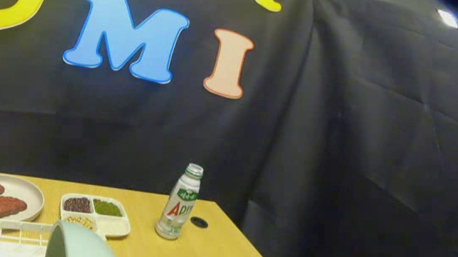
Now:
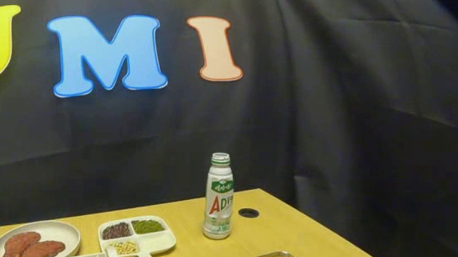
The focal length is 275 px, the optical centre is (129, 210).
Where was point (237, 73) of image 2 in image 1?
[237, 93]
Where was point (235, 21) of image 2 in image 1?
[260, 45]
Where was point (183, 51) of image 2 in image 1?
[197, 57]
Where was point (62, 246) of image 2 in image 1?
[24, 206]
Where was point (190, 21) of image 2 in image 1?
[218, 32]
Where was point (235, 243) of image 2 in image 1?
[181, 246]
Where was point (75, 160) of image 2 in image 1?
[54, 127]
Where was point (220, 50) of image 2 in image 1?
[232, 67]
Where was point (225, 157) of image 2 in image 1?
[199, 171]
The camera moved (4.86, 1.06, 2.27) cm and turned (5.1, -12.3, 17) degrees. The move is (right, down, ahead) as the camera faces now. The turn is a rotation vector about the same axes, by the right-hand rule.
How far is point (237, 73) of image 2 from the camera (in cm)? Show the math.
Match in image 1: (237, 93)
Lens distortion: too large to triangulate
Depth by eye ≈ 86.0 cm
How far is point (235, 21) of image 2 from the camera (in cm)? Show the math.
Match in image 1: (260, 45)
Lens distortion: too large to triangulate
Depth by eye ≈ 77.1 cm
